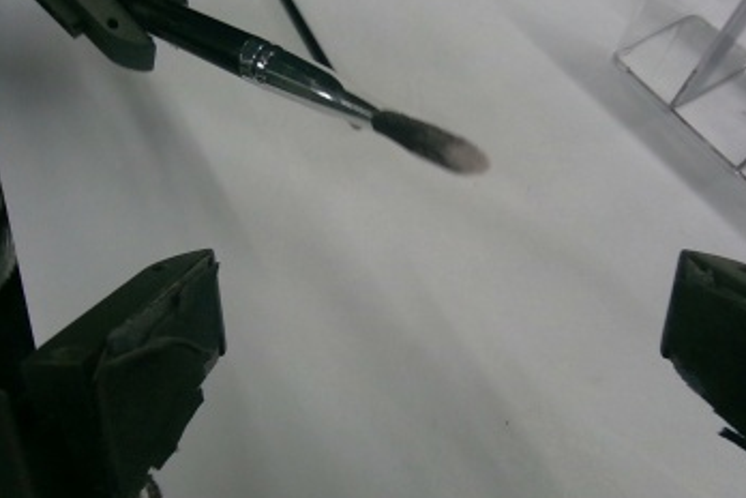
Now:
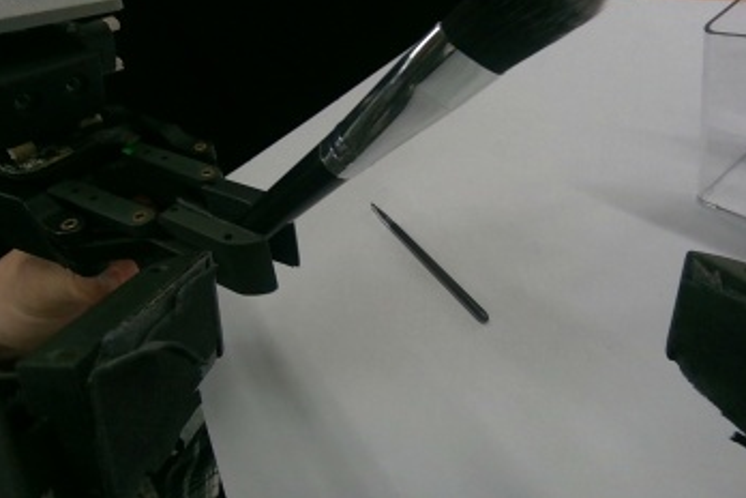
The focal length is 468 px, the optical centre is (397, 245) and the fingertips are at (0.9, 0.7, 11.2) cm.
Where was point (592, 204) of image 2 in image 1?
[511, 31]
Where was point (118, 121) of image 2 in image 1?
out of view
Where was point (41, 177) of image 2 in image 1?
out of view
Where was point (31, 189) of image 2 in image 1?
out of view
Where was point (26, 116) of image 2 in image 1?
out of view
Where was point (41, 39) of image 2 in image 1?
out of view
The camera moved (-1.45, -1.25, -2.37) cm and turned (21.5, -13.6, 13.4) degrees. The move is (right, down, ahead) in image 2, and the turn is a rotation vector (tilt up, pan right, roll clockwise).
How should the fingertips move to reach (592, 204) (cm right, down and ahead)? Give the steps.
In image 1: (511, 31)
Lens distortion: small
Without the rotation = (511, 31) rotated by (-21.5, 13.6, -13.4) degrees = (586, 179)
Shift in y = 179 − 204 = -25 px
Pixels from centre = 179 − 245 = -66 px
Depth = (focal length × move down − pixels from centre × move ahead) ÷ shift = (468 × (-1.25) − (-66) × (-2.37)) ÷ (-25) = (-585 − 156.42) ÷ (-25) = -741.42 ÷ (-25) = 29.7 cm
Right of the camera = (x − centre x) × depth ÷ focal length = (592 − 397) × 29.7 ÷ 468 = 12.4 cm
Down from the camera = (y − centre y) × depth ÷ focal length = (204 − 245) × 29.7 ÷ 468 = -2.6 cm
Offset = (right, down, depth) − fingertips = (12.4, -2.6, 29.7) − (0.9, 0.7, 11.2) = (11.5, -3.3, 18.5) cm
Would the fingertips close on that exact spot? no
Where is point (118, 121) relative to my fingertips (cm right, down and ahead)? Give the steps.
In image 1: out of view, so can't triangulate
Depth ≈ 19.9 cm
Right of the camera ≈ -12.0 cm
Down from the camera ≈ -5.4 cm
Offset = (right, down, depth) − fingertips = (-12.0, -5.4, 19.9) − (0.9, 0.7, 11.2) = (-12.9, -6.1, 8.7) cm
Would the fingertips close on that exact spot? no
